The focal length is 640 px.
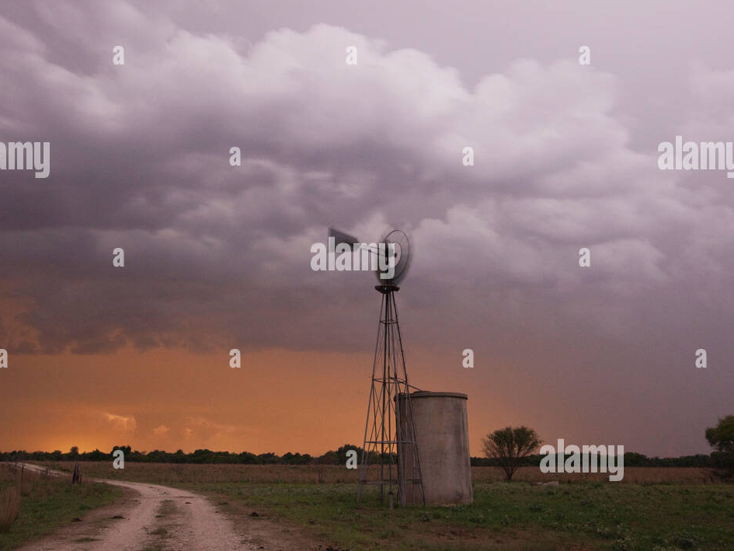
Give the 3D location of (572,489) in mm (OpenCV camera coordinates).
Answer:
(13261, 13925, 41277)

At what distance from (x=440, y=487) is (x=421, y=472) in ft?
3.44

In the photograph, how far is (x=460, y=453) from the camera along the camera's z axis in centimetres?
2952

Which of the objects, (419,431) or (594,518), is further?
(419,431)

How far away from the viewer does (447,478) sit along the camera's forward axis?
28.9m

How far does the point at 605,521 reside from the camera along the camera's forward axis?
79.2 feet

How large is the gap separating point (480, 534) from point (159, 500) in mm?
17188

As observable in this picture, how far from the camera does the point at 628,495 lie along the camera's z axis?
123ft

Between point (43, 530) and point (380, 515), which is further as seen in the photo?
point (380, 515)

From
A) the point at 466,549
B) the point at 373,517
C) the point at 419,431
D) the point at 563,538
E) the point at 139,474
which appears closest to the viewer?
the point at 466,549

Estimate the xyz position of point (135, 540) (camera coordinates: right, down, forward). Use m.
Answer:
(-6.16, 7.07, 16.67)

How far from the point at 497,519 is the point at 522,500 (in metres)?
9.74

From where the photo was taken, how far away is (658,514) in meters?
27.1

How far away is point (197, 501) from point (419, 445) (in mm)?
11004

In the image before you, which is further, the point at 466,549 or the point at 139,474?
the point at 139,474

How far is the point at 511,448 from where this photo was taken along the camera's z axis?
246 ft

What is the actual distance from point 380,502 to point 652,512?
11838 mm

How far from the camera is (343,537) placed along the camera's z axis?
59.3 ft

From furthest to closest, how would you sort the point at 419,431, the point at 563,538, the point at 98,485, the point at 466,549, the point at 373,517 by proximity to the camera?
1. the point at 98,485
2. the point at 419,431
3. the point at 373,517
4. the point at 563,538
5. the point at 466,549

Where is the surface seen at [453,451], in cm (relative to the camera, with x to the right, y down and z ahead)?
(396, 815, 2930)

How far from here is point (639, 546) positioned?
18590 mm

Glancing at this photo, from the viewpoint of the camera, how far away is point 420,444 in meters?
29.4

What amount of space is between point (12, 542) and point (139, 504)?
40.6 ft
